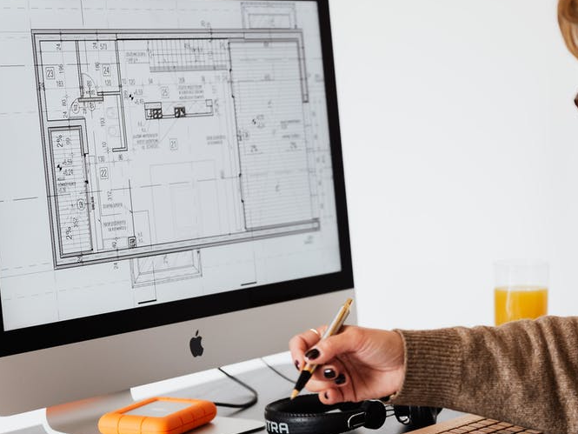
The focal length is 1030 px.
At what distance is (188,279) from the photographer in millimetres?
1371

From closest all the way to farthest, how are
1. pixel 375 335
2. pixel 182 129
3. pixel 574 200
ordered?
pixel 375 335, pixel 182 129, pixel 574 200

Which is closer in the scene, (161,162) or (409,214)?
(161,162)

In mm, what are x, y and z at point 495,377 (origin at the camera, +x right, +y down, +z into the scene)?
(236, 183, 1161)

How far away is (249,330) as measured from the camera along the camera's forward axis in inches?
56.2

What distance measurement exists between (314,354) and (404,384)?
106mm

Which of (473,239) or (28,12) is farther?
(473,239)

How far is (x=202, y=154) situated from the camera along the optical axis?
1385 millimetres

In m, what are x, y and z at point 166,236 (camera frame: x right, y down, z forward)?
(-0.16, 0.02, 1.36)

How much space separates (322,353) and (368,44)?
1.88 meters

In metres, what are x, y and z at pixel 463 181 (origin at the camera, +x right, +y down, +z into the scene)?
(0.49, -0.10, 2.88)

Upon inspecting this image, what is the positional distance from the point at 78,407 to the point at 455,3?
1.84 meters

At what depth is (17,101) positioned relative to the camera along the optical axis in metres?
1.25

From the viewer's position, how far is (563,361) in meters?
1.18

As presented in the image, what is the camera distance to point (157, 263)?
1.35 meters

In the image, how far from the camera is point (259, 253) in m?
1.44

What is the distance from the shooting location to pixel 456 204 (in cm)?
289

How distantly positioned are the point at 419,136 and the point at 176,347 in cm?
165

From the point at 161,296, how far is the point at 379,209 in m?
1.65

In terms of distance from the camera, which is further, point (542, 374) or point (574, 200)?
point (574, 200)

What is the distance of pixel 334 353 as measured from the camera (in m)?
1.14

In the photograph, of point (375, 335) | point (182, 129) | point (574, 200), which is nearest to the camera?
point (375, 335)

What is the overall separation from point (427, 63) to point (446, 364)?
1.82 metres
